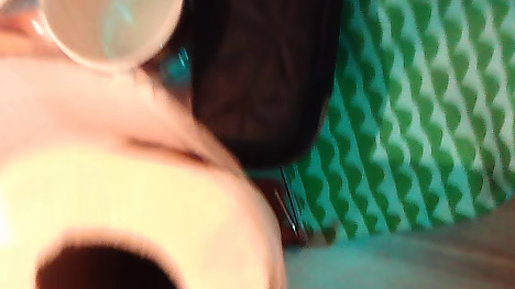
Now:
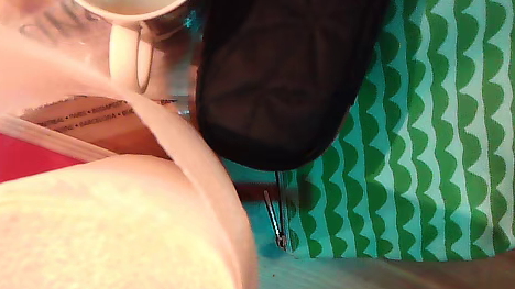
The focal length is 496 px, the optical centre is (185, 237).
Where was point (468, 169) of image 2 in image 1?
[453, 133]
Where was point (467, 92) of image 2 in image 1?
[436, 66]
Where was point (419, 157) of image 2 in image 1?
[407, 132]
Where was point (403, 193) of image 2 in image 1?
[398, 168]
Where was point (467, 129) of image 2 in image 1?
[444, 97]
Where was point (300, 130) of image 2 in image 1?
[284, 126]
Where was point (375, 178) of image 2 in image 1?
[370, 159]
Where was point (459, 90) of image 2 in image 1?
[429, 65]
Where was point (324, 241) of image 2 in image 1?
[335, 225]
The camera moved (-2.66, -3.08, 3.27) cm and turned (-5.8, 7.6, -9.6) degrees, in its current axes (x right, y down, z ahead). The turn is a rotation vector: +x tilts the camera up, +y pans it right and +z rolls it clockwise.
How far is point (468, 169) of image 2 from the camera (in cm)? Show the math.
Match in image 1: (453, 133)
Lens distortion: small
Without the rotation = (453, 133) rotated by (5.8, -7.6, 9.6) degrees = (395, 127)
Disparity in x = 395 - 468 = -73 px
Pixels from centre = 395 - 185 = 210 px
Depth = (focal length * move right - pixels from centre * move ahead) / disparity = (496 * (-2.66) - 210 * 3.27) / (-73) = (-1319.36 - 686.7) / (-73) = -2006.06 / (-73) = 27.5 cm
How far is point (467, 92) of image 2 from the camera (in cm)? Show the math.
Match in image 1: (436, 66)
Lens distortion: small
Without the rotation = (436, 66) rotated by (5.8, -7.6, 9.6) degrees = (393, 59)
Disparity in x = 393 - 467 = -74 px
Pixels from centre = 393 - 185 = 208 px
Depth = (focal length * move right - pixels from centre * move ahead) / disparity = (496 * (-2.66) - 208 * 3.27) / (-74) = (-1319.36 - 680.16) / (-74) = -1999.52 / (-74) = 27.0 cm
